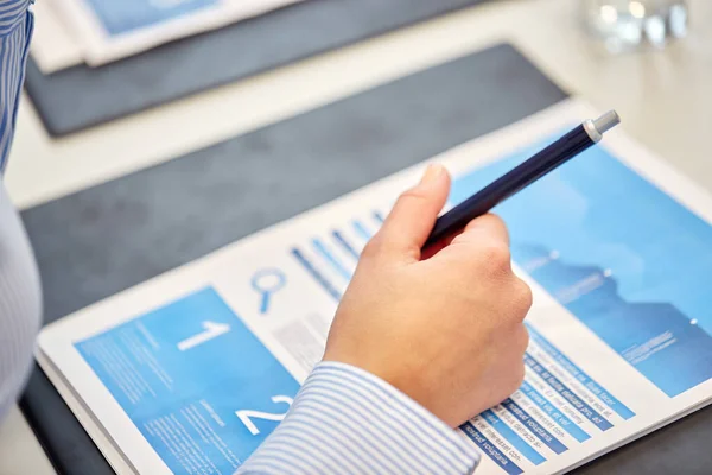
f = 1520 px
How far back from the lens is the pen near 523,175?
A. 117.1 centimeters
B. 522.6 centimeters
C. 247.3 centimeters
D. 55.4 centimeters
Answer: D.
